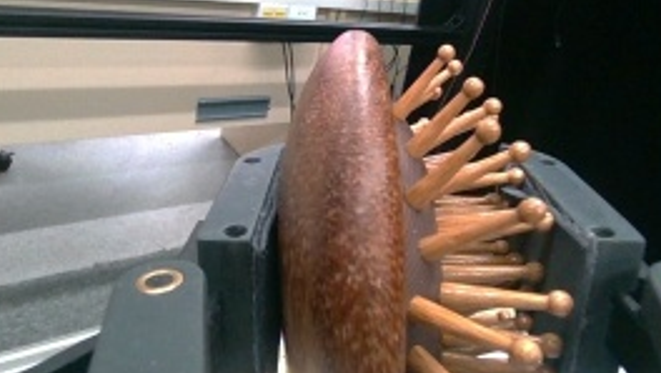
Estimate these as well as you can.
Q: Say the depth of the surface at <229, 146>. (Unit: metres) Number only.
A: 2.06
Q: Please identify which of the surface at <351, 231> and the surface at <627, 211> is nearest the camera.
A: surface at <351, 231>
Q: the depth at the surface at <424, 8> (metres)? Number only.
A: 1.28
Q: Length of the straight line joining the surface at <351, 231> and the surface at <424, 8> (metres)? Number only.
A: 1.31
Q: What's the distance between the surface at <229, 146> and the surface at <627, 211> (metres)? Number only.
A: 1.36
Q: Estimate the distance between the camera and the surface at <138, 128>. (Unit: metres) Number only.
A: 1.37
Q: What's the camera depth reading for the surface at <51, 321> (metres)? Number only.
A: 1.21
Q: How far into the scene is the surface at <108, 171>, counting from the camera (metres)? Number only.
A: 1.76
